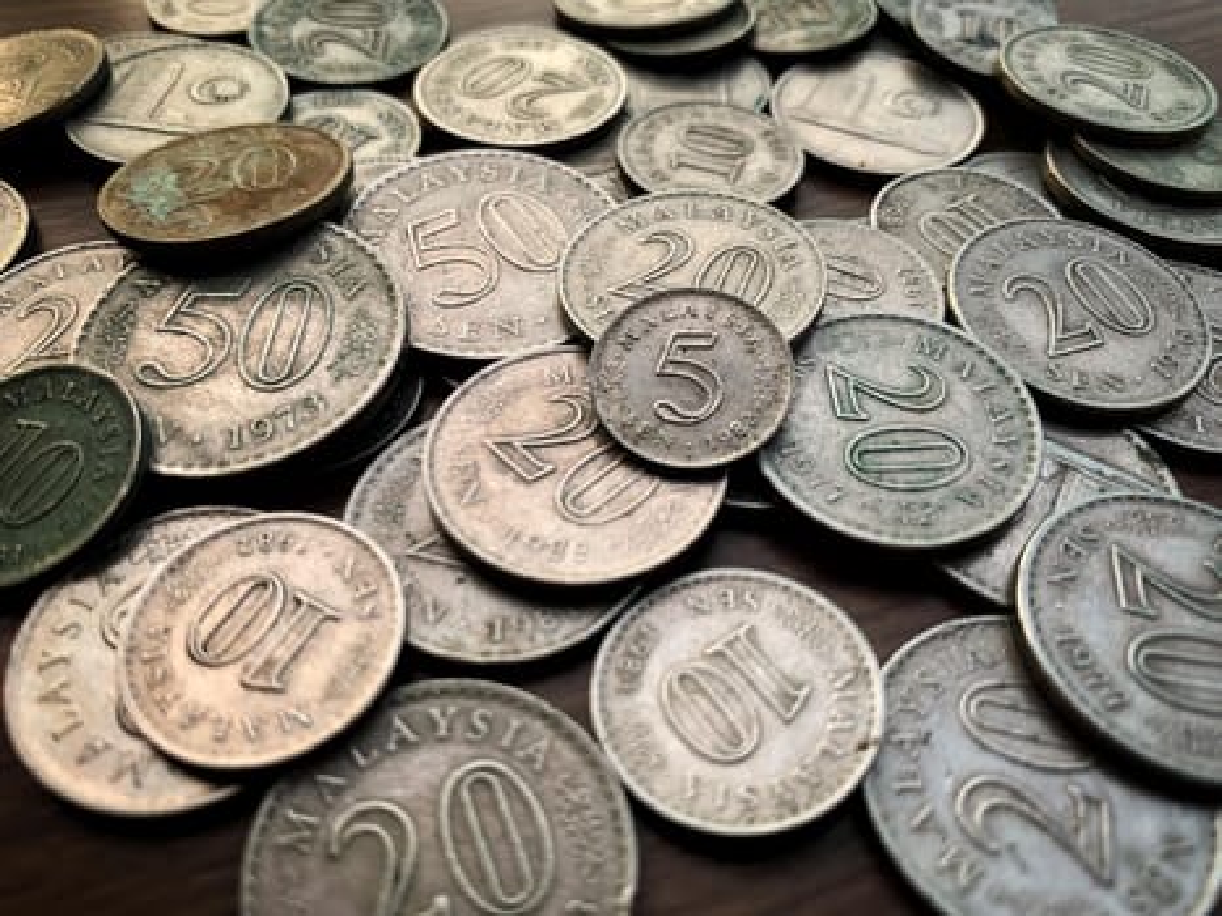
The coin at (249, 352) lies at roughly 6 inches from the camera.
Along its longest axis, the coin at (249, 352) measures 1 inch.
